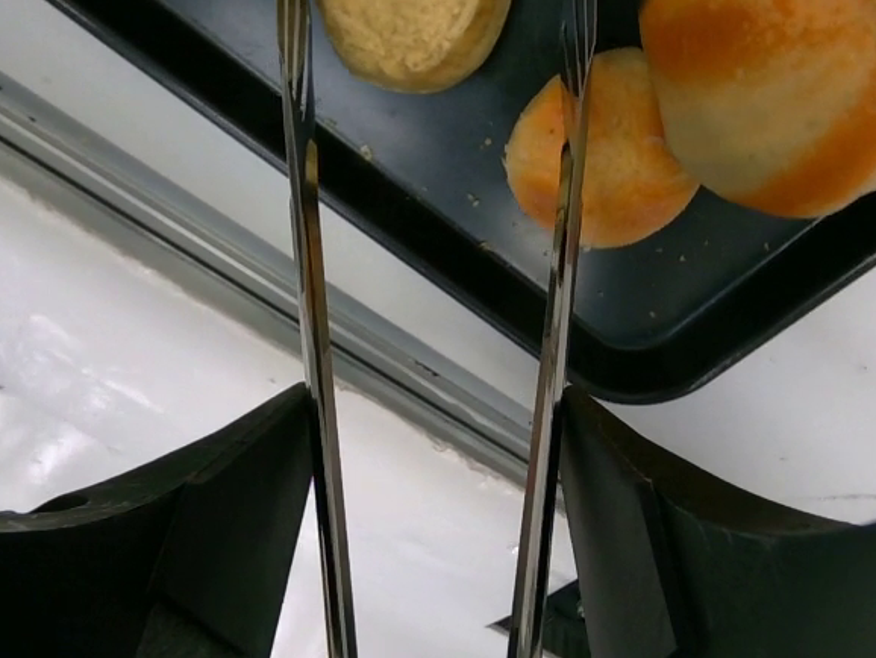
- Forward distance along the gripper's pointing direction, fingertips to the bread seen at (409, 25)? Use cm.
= 10.0
